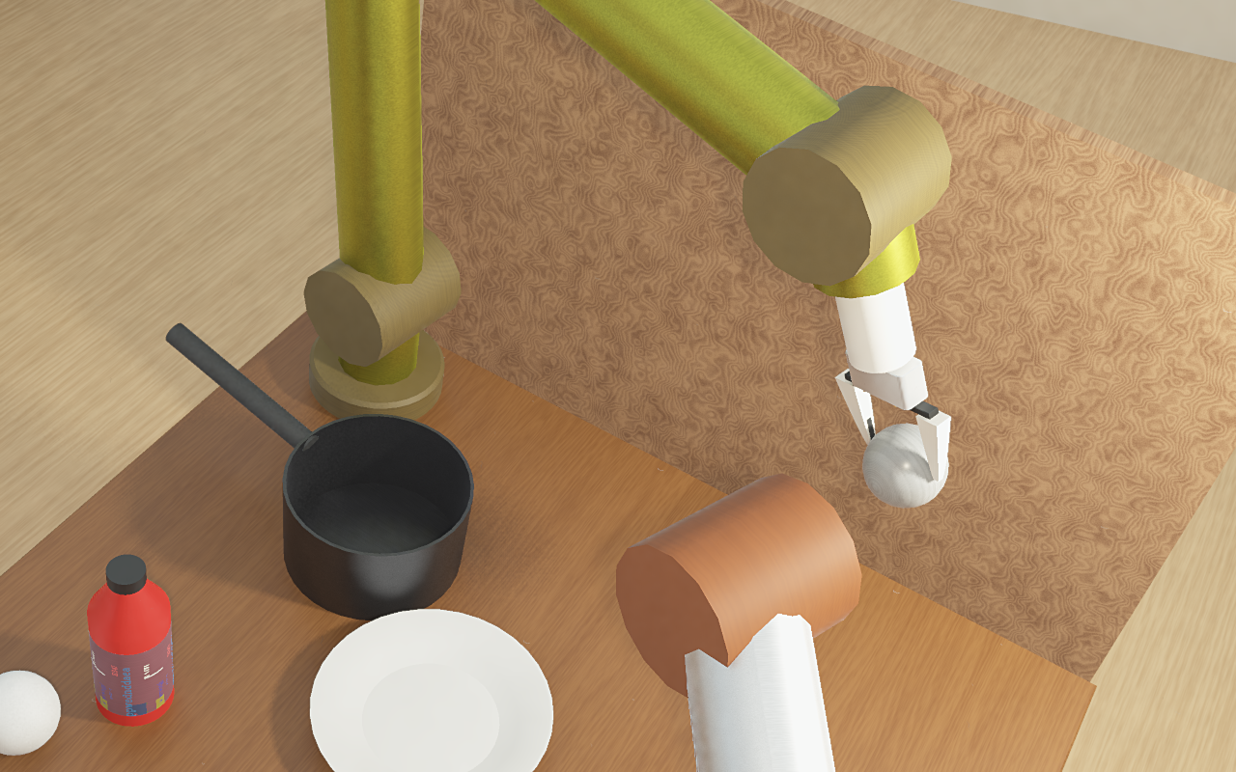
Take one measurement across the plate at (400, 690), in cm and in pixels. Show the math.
Actual span ~ 20.2 cm
Endpoints: (312, 690), (548, 690)
Span in pixels = 548 - 312 = 236 px
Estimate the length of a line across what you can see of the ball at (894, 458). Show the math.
Actual span ~ 6.5 cm
Endpoints: (874, 436), (931, 499)
Span in pixels = sqrt((931 - 874)**2 + (499 - 436)**2) = 85 px
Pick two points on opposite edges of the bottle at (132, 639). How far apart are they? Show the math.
Actual span ~ 6.2 cm
Endpoints: (90, 642), (171, 638)
Span in pixels = sqrt((171 - 90)**2 + (642 - 638)**2) = 81 px
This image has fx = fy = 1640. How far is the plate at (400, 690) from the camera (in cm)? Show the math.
Depth = focal length * actual span / span in pixels = 1640 * 20.2 / 236 = 140.4 cm
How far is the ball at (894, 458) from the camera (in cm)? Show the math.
Depth = focal length * actual span / span in pixels = 1640 * 6.5 / 85 = 125.4 cm
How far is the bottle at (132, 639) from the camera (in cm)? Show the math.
Depth = focal length * actual span / span in pixels = 1640 * 6.2 / 81 = 125.5 cm
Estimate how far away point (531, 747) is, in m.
1.390
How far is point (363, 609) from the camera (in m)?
1.466
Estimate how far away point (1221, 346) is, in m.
1.470
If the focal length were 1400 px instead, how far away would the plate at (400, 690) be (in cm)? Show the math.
Depth = focal length * actual span / span in pixels = 1400 * 20.2 / 236 = 119.8 cm
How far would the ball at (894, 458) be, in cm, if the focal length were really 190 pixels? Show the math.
Depth = focal length * actual span / span in pixels = 190 * 6.5 / 85 = 14.5 cm
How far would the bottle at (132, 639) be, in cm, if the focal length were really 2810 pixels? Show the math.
Depth = focal length * actual span / span in pixels = 2810 * 6.2 / 81 = 215.1 cm
